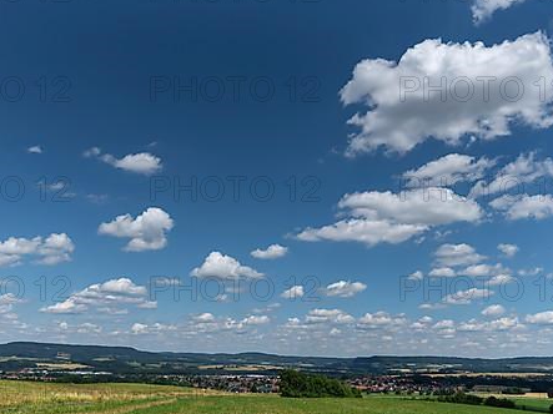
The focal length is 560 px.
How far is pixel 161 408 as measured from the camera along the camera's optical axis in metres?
53.2

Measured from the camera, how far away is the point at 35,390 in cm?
6068

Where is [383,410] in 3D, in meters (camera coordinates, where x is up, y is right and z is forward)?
(-22.30, 11.68, 60.36)

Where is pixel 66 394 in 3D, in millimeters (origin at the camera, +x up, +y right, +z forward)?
(-20126, -22391, 58969)

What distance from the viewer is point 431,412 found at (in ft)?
202

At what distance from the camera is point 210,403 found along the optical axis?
214 ft

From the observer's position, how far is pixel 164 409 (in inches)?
2030

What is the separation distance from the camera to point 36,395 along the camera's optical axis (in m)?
54.3

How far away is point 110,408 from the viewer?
50.4 meters

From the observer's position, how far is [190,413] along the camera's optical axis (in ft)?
158

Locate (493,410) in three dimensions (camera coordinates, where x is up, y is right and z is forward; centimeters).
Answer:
(-2687, 2849, 7286)

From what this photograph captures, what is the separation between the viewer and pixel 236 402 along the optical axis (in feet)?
228
